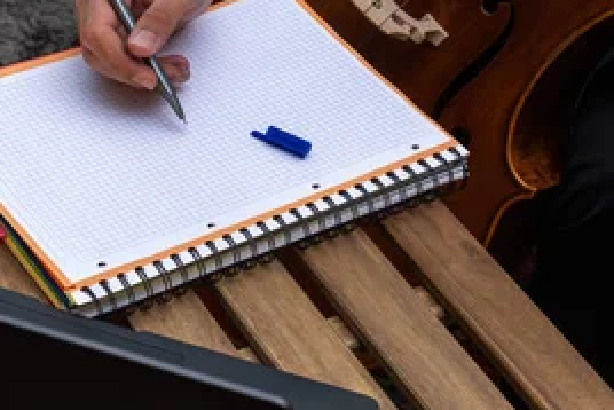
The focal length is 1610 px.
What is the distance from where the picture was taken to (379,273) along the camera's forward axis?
1.04 m

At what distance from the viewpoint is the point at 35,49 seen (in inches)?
83.7

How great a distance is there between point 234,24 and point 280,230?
0.72 feet

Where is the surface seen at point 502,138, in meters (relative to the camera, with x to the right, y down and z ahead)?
(0.17, -0.06, 1.39)

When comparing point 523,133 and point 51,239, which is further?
point 523,133

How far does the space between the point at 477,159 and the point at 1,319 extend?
0.82 m

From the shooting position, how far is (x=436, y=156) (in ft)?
3.61

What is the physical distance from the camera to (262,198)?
1.04 meters

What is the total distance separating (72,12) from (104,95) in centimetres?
109

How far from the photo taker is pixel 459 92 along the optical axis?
4.64ft

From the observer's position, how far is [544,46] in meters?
1.38

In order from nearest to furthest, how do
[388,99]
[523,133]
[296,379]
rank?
[296,379], [388,99], [523,133]

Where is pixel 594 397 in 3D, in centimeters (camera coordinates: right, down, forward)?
(17, 12, 99)

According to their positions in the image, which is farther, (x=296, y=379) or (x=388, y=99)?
(x=388, y=99)

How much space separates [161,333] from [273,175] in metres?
0.14

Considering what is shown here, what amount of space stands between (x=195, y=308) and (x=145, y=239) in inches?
2.1

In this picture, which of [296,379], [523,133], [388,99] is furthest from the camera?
[523,133]

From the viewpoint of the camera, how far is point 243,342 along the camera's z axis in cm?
110

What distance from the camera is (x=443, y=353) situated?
994mm

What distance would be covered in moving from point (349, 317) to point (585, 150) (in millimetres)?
484

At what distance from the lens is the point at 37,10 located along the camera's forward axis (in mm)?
2182

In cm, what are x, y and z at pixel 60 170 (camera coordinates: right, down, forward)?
(-16, -2, 105)

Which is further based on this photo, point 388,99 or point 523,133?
point 523,133
